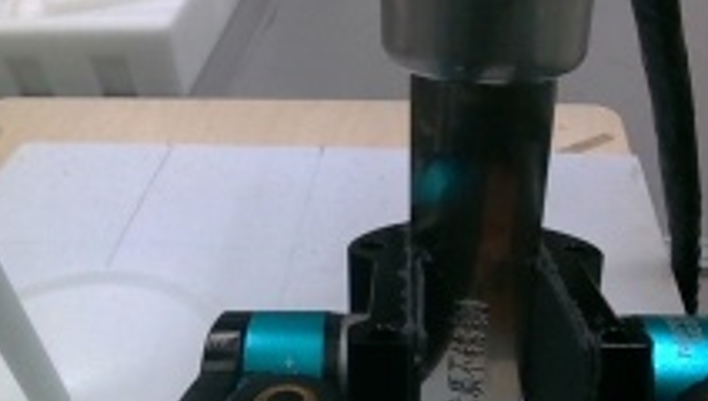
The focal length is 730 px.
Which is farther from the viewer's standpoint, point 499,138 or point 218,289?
point 218,289

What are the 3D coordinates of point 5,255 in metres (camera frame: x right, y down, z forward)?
(-0.238, 0.039, 0.509)

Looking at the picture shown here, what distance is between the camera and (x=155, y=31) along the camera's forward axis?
1792 mm

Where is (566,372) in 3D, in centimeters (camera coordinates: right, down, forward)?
(2.3, 1.9, 7.7)

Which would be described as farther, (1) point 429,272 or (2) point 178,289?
(2) point 178,289

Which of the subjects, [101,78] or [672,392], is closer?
[672,392]

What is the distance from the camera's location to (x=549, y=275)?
0.086 meters

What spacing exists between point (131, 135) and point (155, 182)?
0.298 feet

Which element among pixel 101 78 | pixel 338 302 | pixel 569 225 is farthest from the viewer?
pixel 101 78

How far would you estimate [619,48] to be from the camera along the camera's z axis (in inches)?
81.11

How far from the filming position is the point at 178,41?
1.851 m

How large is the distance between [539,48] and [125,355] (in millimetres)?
383

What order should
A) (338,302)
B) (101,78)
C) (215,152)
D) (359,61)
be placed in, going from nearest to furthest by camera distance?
(338,302) → (215,152) → (101,78) → (359,61)

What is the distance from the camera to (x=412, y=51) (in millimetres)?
80

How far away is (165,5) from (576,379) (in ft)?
6.431

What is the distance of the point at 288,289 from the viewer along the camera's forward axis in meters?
0.465

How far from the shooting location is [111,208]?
54.3cm

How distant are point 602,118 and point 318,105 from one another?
0.821 ft

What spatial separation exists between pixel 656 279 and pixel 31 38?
1.752 metres

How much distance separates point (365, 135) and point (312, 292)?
19.5 cm

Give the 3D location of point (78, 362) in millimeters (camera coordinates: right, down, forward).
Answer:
(-156, 92, 415)

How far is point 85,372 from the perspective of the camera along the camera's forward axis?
1.341 feet

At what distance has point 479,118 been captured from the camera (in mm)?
82
